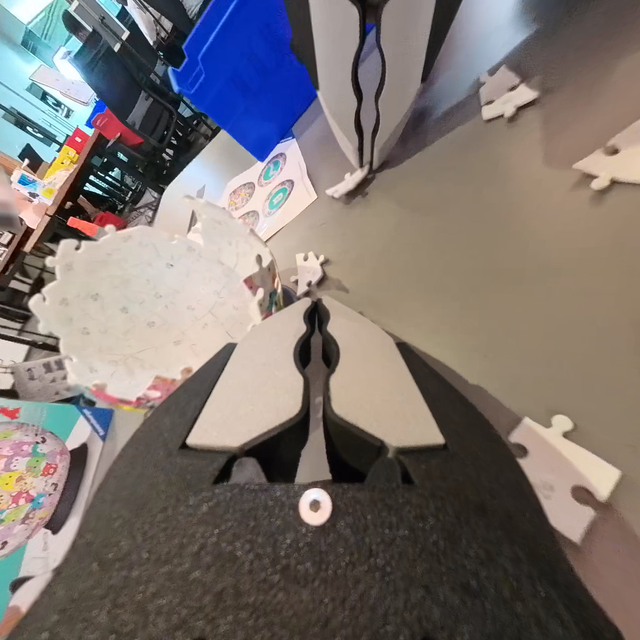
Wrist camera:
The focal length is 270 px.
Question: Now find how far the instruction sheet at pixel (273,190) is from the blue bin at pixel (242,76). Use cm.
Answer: 10.5 centimeters.

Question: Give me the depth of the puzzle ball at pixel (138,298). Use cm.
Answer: 18.8 centimeters.

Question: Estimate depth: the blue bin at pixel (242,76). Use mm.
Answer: 263 millimeters.

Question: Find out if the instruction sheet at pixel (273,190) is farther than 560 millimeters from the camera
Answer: No.

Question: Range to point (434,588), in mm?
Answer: 40 millimeters.

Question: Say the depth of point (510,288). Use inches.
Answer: 4.8 inches.

